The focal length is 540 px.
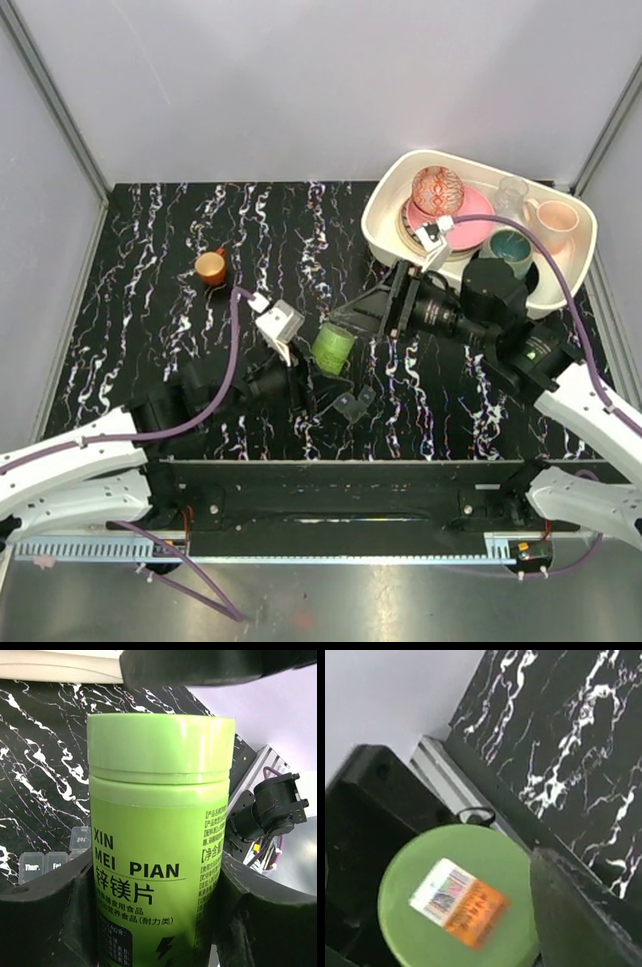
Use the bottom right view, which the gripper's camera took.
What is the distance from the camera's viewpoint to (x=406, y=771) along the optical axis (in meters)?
0.23

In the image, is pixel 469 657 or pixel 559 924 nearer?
pixel 559 924

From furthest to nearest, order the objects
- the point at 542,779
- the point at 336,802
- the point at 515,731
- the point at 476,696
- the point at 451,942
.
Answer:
the point at 476,696
the point at 515,731
the point at 542,779
the point at 336,802
the point at 451,942

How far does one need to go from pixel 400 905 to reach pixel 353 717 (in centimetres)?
63.8

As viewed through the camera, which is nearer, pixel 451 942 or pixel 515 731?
pixel 451 942

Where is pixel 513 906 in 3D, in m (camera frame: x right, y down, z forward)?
(0.009, 0.029, 0.166)

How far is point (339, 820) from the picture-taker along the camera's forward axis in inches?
8.58

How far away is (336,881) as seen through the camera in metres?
0.22

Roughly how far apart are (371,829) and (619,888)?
0.33m

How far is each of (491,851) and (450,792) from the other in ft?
1.86

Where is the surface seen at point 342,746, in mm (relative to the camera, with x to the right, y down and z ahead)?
(-208, -91, 780)

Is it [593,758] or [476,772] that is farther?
[476,772]

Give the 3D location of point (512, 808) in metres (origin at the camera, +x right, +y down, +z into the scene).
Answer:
(0.032, -0.001, 0.641)

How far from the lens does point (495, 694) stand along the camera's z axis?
710 millimetres

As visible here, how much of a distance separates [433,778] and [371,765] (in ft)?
1.83

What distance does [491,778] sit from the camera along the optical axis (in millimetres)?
683

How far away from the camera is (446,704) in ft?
2.68

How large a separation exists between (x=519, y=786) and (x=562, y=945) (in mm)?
520

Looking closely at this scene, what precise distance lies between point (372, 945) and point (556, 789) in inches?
15.25

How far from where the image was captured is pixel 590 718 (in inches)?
22.47

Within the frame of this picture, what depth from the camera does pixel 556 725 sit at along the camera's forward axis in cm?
60.9

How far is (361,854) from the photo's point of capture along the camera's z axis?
227 mm

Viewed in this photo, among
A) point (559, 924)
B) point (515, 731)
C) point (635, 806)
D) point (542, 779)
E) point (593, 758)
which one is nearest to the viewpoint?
point (559, 924)
